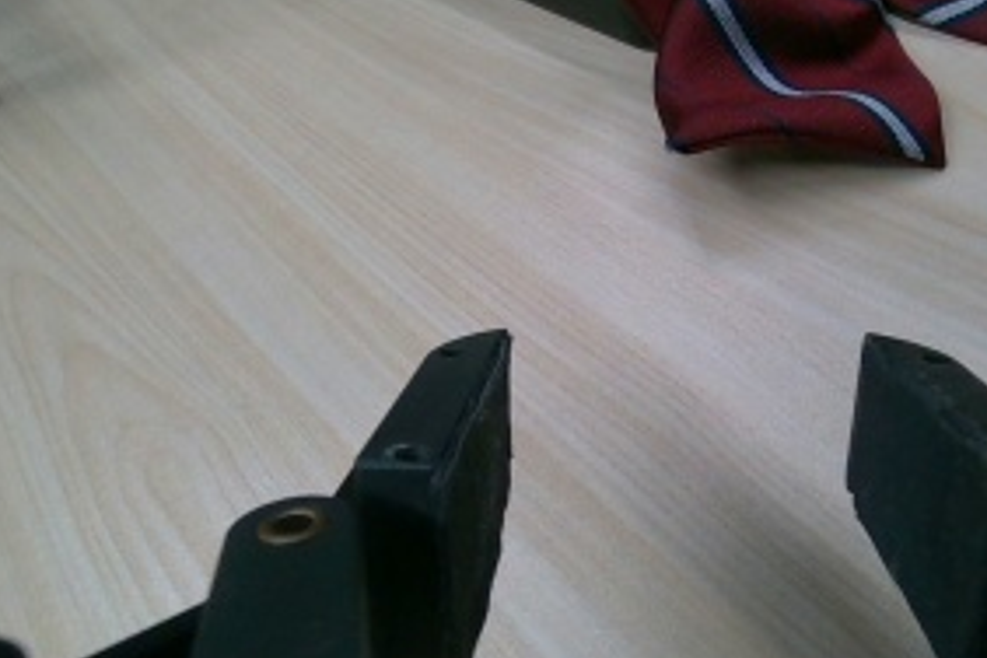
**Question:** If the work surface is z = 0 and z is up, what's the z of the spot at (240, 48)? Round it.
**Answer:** about 0 cm

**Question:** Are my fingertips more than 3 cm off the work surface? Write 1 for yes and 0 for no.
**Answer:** 1

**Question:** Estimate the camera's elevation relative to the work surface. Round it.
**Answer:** about 14 cm

